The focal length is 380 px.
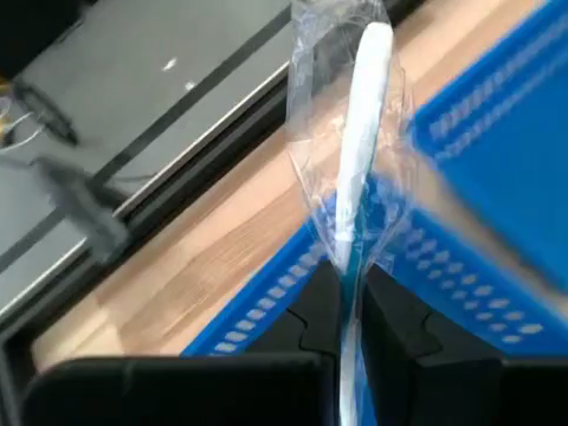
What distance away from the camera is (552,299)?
0.17m

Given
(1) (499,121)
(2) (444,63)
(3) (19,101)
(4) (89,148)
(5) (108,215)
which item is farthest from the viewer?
(3) (19,101)

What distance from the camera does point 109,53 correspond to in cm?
171.6

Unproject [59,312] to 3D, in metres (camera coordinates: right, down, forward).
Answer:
(-0.149, 0.067, 0.265)

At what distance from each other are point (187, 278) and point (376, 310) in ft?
0.61

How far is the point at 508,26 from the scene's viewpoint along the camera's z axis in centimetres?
22.2

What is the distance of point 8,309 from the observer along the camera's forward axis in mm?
264

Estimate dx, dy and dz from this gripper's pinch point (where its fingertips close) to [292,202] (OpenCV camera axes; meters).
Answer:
(-0.013, -0.026, 0.126)

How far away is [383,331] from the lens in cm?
7.1

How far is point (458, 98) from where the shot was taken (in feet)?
0.55

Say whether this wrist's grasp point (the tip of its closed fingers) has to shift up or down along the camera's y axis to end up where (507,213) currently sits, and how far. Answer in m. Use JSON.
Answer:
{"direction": "up", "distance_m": 0.020}

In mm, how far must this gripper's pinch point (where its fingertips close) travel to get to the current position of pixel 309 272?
69

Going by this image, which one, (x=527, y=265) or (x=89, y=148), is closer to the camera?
(x=527, y=265)

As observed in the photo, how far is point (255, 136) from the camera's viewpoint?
25.0 cm

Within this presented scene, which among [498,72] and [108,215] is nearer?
[498,72]

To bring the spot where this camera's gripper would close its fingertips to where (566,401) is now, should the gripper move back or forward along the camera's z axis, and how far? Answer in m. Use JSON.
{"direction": "back", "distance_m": 0.075}

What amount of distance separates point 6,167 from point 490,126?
6.382 feet

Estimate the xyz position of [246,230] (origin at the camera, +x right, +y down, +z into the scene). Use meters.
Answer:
(-0.023, 0.011, 0.240)

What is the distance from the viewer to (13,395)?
238 mm

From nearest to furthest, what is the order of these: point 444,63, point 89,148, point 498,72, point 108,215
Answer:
point 498,72
point 444,63
point 108,215
point 89,148

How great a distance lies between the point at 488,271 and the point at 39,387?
0.14m

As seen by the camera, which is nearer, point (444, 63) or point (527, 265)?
point (527, 265)

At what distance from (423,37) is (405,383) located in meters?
0.24

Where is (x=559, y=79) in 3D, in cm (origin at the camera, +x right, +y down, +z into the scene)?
(14.9, -7.2, 19.5)

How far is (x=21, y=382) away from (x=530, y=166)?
12.62 inches

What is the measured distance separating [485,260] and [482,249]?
0.194 feet

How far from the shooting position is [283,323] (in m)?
0.07
